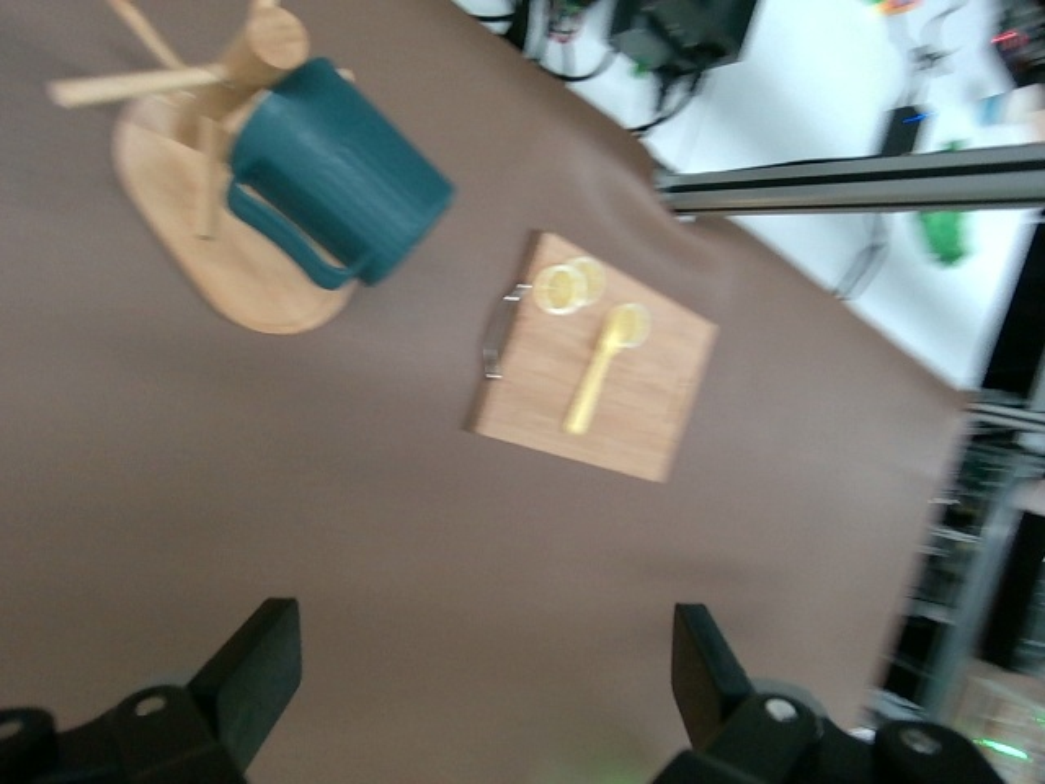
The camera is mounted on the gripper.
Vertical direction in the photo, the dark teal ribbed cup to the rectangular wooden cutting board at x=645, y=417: down.
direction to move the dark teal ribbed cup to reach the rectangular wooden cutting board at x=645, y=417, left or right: right
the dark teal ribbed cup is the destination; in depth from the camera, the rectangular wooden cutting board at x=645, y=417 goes closer
